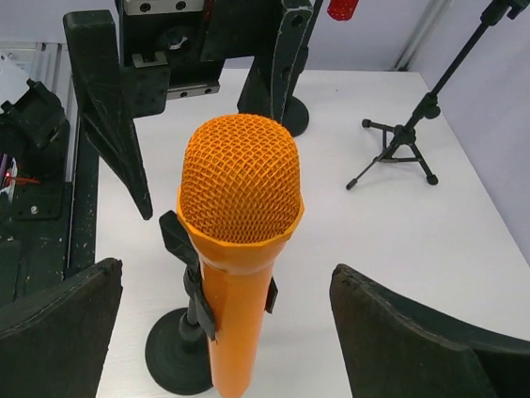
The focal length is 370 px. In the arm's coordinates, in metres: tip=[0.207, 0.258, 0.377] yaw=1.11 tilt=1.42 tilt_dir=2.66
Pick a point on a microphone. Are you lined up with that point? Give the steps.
Microphone: at (240, 198)
Going straight down, the gripper lands at: (223, 269)
Gap right in the image: about 0.001 m
Gap up in the image: about 0.009 m
Image right, in the arm's axes = (cos(yaw), sin(yaw)) = (cos(1.11), sin(1.11)) = (0.445, 0.896)
Image up, in the arm's axes = (-sin(yaw), cos(yaw)) = (-0.896, 0.445)
Move = gap right * image right + gap up * image up = 0.001 * (0.445, 0.896) + 0.009 * (-0.896, 0.445) = (-0.008, 0.005) m
Target = tip + move = (0.207, 0.258) + (-0.008, 0.005) = (0.199, 0.263) m
Length of the move = sqrt((-0.008)^2 + 0.005^2) = 0.009 m
Lined up (within 0.02 m)? 0.009 < 0.02, so yes
